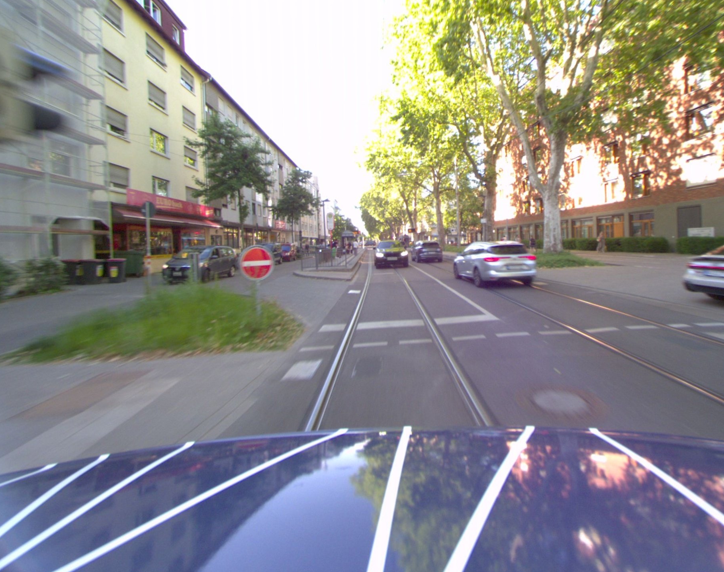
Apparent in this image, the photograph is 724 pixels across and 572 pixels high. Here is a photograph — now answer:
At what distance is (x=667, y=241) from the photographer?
21430 mm

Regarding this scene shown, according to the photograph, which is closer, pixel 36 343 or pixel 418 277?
pixel 36 343

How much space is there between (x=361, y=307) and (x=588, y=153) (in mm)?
31780

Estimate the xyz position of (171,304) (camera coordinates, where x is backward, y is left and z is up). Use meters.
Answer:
(-8.44, 3.97, -0.34)

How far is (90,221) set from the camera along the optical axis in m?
16.5

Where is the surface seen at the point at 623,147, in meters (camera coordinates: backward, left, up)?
(-25.41, -20.95, 10.98)

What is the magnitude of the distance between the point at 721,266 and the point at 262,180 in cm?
2344

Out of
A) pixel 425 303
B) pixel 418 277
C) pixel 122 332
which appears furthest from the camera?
pixel 418 277

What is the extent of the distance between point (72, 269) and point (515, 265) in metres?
17.6

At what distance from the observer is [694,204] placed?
64.9ft

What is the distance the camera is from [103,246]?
67.7 feet

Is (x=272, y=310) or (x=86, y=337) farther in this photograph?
(x=272, y=310)

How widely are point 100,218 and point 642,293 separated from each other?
2227 centimetres

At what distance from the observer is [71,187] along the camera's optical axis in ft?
51.1

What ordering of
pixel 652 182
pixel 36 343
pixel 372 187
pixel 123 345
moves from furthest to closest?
pixel 372 187 → pixel 652 182 → pixel 36 343 → pixel 123 345

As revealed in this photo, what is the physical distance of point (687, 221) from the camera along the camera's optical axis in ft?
67.1

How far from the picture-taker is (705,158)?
1852 centimetres

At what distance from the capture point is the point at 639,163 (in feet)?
78.5

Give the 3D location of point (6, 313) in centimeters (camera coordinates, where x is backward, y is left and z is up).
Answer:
(-1123, 936, -63)

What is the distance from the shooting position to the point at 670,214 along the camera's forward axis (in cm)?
2171

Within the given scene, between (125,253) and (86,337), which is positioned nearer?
(86,337)

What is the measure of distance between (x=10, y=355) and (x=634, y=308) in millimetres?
11660

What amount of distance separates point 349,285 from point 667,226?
23.2 meters
